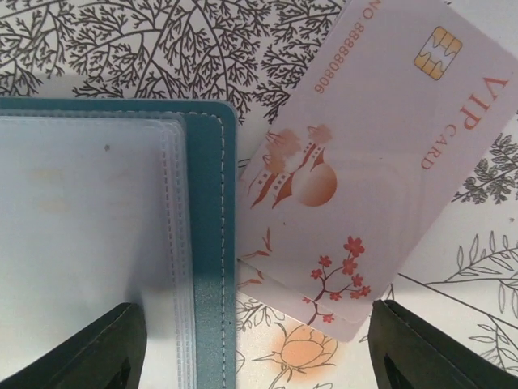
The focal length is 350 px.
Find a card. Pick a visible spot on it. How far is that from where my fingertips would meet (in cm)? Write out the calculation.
Where the fingertips would meet: pixel (261, 321), depth ≈ 9.5 cm
Card: pixel (413, 89), depth ≈ 9.2 cm
Ahead = object depth − fingertip depth = 9.2 − 9.5 = -0.3 cm
Right of the fingertips ≈ 4.1 cm
Down from the fingertips ≈ -6.3 cm
Distance = √(ahead² + right² + down²) = √((-0.3)² + 4.1² + (-6.3)²) = 7.5 cm
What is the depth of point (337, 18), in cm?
8.9
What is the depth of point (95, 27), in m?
0.088
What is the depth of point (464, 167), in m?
0.097
